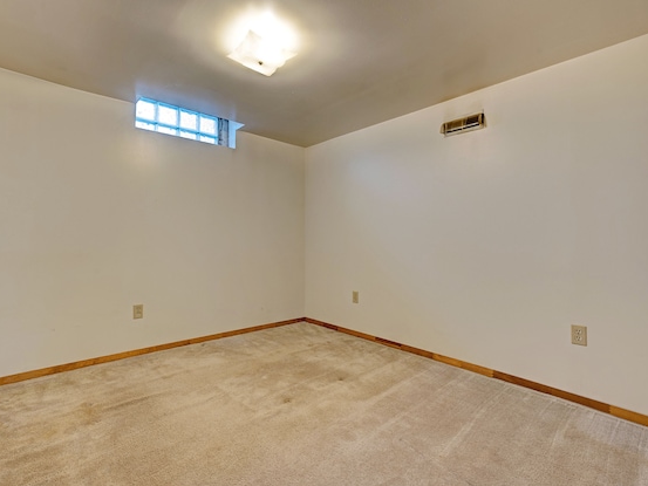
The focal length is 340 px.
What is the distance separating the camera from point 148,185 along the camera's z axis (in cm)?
276

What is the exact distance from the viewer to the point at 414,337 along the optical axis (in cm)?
294

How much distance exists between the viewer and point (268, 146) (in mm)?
3639

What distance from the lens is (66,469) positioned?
1359 millimetres

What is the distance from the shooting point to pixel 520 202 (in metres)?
2.33

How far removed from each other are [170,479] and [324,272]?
262 centimetres

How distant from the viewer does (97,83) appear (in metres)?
2.31

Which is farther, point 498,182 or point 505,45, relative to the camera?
point 498,182

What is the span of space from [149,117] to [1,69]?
0.94 m

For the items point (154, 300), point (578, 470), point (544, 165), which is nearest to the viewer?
point (578, 470)

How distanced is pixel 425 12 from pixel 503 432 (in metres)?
2.12

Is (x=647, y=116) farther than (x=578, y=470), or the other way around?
(x=647, y=116)

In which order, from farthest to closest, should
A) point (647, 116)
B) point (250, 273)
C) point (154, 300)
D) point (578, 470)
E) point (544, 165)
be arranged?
point (250, 273), point (154, 300), point (544, 165), point (647, 116), point (578, 470)

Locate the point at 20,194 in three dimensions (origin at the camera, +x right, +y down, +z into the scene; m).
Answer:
(-2.06, -0.33, 2.18)

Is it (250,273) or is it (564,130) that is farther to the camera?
(250,273)

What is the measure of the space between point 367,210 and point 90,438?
266 cm

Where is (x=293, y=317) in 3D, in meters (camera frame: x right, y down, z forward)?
(-0.36, 0.87, 3.90)

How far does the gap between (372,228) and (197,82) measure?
194 cm

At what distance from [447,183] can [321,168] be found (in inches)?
59.7

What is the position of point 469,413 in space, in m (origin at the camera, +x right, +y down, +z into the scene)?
(0.80, 0.95, 1.92)

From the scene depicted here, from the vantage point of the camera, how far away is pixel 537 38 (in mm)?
1887

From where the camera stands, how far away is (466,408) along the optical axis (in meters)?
1.99

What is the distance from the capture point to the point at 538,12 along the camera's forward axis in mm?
1671
